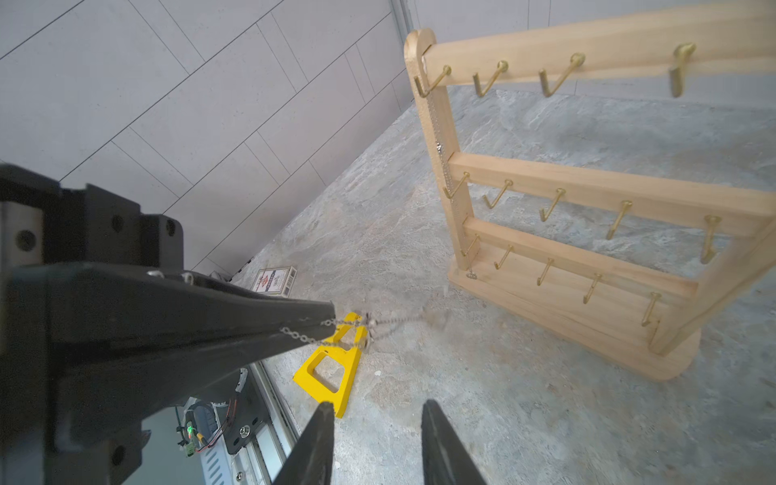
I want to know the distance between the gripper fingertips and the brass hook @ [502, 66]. 7.6 in
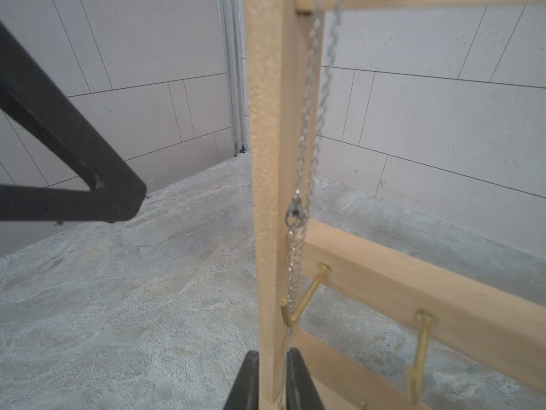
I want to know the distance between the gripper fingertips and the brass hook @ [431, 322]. 2.4 in
